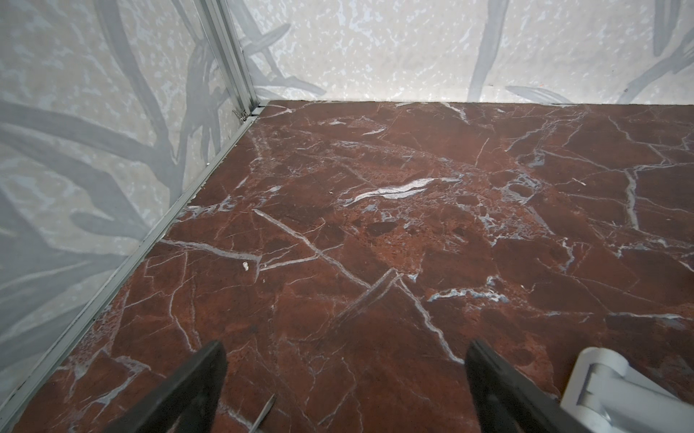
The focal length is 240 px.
The depth at the spot at (251, 83) is 43.0 cm.
Along the optical axis, the spot at (419, 32) lies beyond the spot at (93, 390) by 18.8 cm.
As far as I can tell, the spot at (275, 272) is 20.1 cm from the camera.
The estimated depth of the spot at (99, 40) from the camera is 24.3 cm.
Checking the spot at (177, 142) against the spot at (138, 55), the farther from the camera turns out to be the spot at (177, 142).
The distance separating the spot at (177, 142) and the spot at (275, 272) is roughly 26.1 cm.
The Euclidean distance from the spot at (138, 55) to the spot at (99, 40) measures 3.7 cm.
